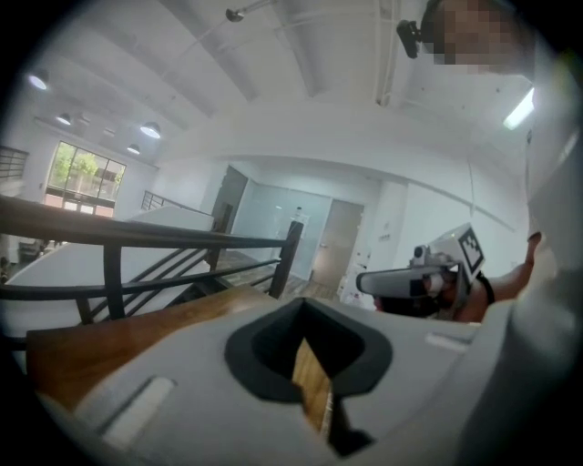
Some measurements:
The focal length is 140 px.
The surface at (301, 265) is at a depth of 3.87 m.
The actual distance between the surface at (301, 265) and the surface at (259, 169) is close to 3.40 m.
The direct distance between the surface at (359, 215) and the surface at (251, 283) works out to 3.34 m.
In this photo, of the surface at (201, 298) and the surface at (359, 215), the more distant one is the surface at (359, 215).
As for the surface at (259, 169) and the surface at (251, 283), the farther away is the surface at (259, 169).
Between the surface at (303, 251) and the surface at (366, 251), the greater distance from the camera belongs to the surface at (303, 251).
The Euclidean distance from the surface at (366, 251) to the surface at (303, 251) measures 1.75 m.
